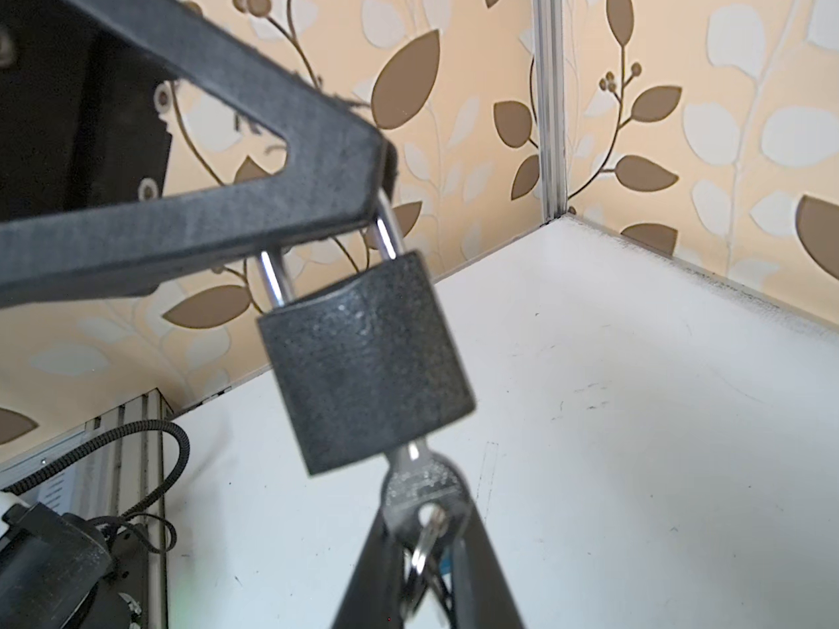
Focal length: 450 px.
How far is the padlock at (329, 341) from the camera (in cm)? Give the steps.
Physical size ≈ 3.0 cm
Endpoints: (270, 363), (437, 302)
Size in the image = √((437 − 270)² + (363 − 302)²) = 178 px
Depth = focal length × physical size ÷ size in the image = 450 × 3.0 ÷ 178 = 7.6 cm
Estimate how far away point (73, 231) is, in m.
0.070
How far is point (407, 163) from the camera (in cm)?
70.1
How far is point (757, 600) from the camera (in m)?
0.319
